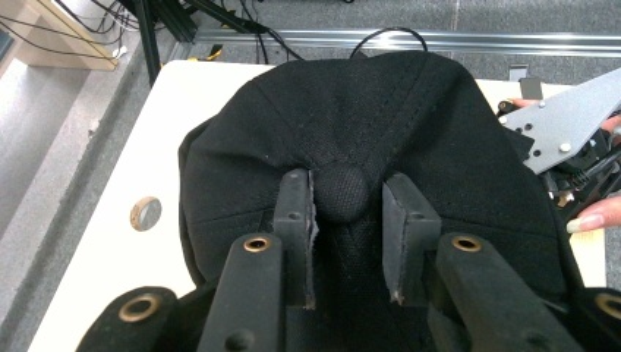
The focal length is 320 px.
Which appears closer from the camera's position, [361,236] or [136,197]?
[361,236]

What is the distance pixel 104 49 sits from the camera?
1.411 meters

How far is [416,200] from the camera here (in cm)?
8.4

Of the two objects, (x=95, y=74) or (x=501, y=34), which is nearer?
(x=501, y=34)

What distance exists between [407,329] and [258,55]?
4.450ft

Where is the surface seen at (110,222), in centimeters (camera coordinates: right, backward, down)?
(-27.7, -43.8, 6.4)

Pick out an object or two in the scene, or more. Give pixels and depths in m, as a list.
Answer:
- small round disc [147, 213]: 0.434 m
- round top button [341, 192]: 0.092 m

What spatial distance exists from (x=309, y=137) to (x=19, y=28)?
1507mm

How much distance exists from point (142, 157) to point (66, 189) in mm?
1067

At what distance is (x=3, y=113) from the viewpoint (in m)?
1.493

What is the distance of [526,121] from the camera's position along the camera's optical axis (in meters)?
0.233

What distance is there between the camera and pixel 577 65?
39.16 inches

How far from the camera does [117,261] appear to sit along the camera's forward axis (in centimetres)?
41.5

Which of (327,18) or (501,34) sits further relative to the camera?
(327,18)

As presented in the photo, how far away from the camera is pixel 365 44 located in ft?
3.958

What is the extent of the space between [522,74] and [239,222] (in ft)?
1.442

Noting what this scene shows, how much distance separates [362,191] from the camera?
9.2 centimetres

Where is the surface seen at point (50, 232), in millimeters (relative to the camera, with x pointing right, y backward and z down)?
(-998, -1209, 215)
